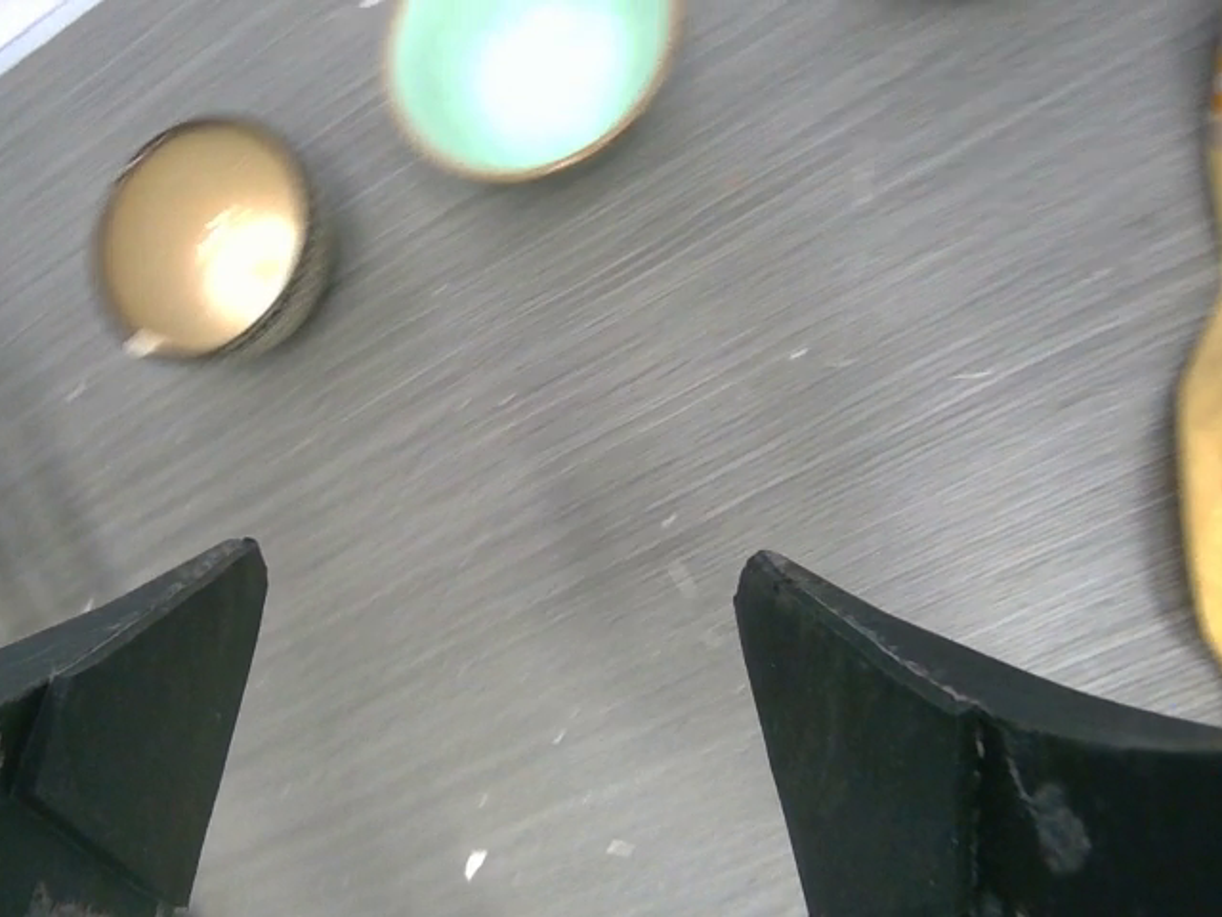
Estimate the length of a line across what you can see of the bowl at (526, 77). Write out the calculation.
True size ≈ 10.9 cm
Edge pixels: (388, 90), (655, 90)
Apparent size = 655 - 388 = 267 px
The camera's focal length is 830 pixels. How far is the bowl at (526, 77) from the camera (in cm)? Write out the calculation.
Distance from the camera = focal length · true size / apparent size = 830 · 10.9 / 267 = 33.9 cm
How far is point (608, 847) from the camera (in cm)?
34.1
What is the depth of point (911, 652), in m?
0.095
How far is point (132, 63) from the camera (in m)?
0.460
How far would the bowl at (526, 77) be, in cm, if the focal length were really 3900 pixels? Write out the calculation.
Distance from the camera = focal length · true size / apparent size = 3900 · 10.9 / 267 = 159.2 cm
